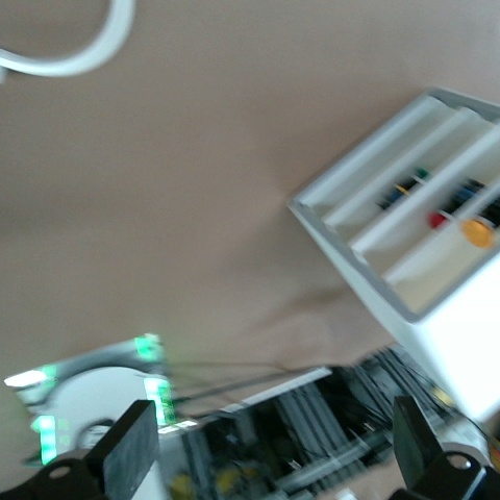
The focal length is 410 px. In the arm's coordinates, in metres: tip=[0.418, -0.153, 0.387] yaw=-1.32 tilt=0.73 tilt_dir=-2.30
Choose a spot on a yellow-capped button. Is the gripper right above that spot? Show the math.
Yellow-capped button: at (479, 233)
Where the gripper would land: (132, 115)
Error right in the picture: about 0.294 m
Error up in the picture: about -0.105 m
Picture right, in the arm's axes = (cos(yaw), sin(yaw)) = (cos(-1.32), sin(-1.32)) = (0.248, -0.969)
Picture up, in the arm's axes = (-sin(yaw), cos(yaw)) = (0.969, 0.248)
Move = error right * picture right + error up * picture up = 0.294 * (0.248, -0.969) + (-0.105) * (0.969, 0.248) = (-0.029, -0.311) m
Goal = tip + move = (0.418, -0.153) + (-0.029, -0.311) = (0.389, -0.464) m
Distance to move = sqrt((-0.029)^2 + (-0.311)^2) = 0.312 m
Lined up (within 0.02 m)? 0.312 >= 0.02, so no
